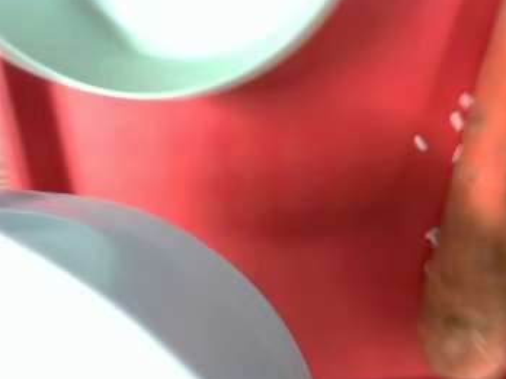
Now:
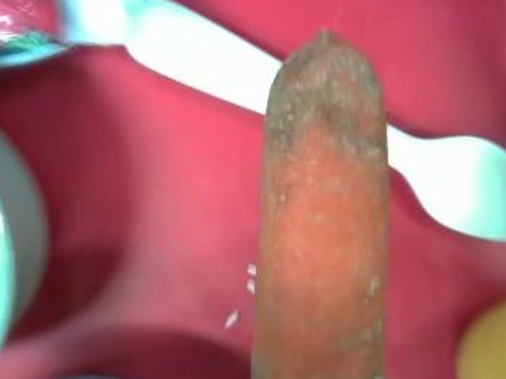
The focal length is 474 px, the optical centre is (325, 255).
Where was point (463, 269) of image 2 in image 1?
out of view
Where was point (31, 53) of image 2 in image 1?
out of view
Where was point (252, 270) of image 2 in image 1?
[461, 102]
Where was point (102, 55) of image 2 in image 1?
out of view
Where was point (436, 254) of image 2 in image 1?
out of view
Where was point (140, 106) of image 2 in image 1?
out of view
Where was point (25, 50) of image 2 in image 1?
out of view
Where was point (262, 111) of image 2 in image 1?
out of view
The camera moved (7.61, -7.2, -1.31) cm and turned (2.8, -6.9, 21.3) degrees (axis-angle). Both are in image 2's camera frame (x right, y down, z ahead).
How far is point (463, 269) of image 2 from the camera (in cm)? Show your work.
In image 1: out of view, so can't triangulate
Estimated depth ~ 18.7 cm
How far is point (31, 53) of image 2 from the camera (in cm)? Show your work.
In image 1: out of view, so can't triangulate
Estimated depth ~ 14.0 cm
